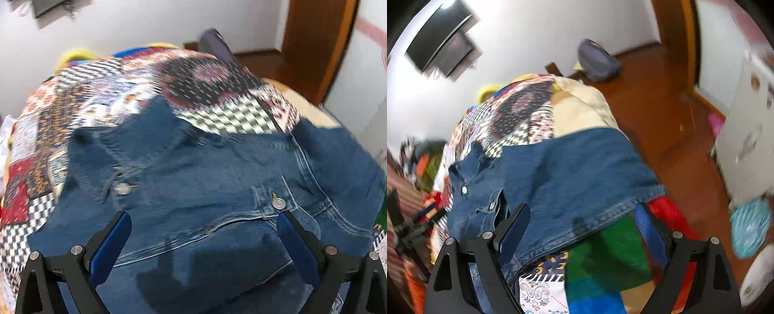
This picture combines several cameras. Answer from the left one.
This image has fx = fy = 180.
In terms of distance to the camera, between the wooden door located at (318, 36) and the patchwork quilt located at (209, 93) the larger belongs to the wooden door.
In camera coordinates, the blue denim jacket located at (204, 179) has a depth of 23.6 cm.
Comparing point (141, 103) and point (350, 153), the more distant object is point (141, 103).
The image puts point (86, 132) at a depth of 23.4 cm.
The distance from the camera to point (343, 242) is 13.8 cm.
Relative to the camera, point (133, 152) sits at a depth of 24.4 cm.
